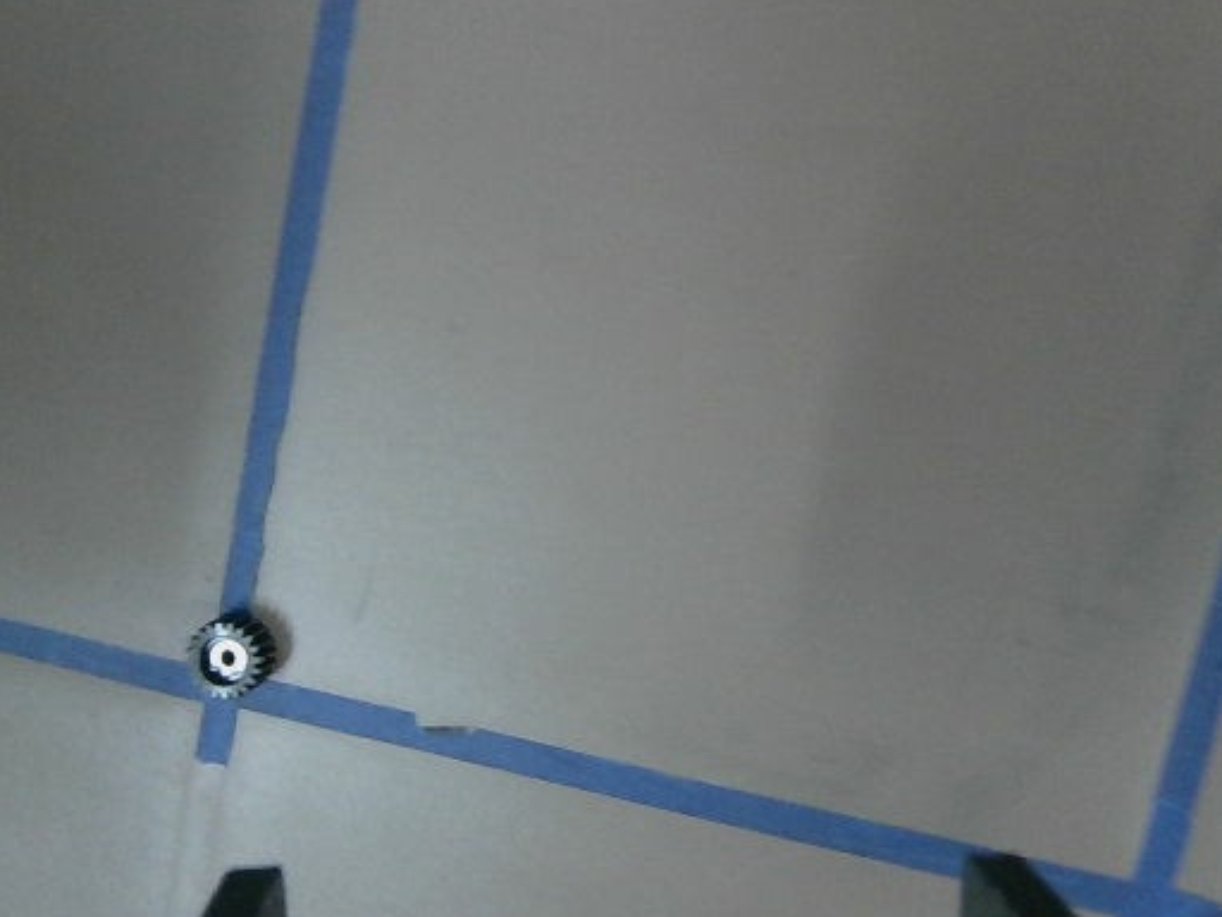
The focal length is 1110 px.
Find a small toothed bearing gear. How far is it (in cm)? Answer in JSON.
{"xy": [230, 645], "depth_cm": 30.1}
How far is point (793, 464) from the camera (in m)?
0.276
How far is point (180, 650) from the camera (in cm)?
30.8
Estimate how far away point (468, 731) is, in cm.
29.8
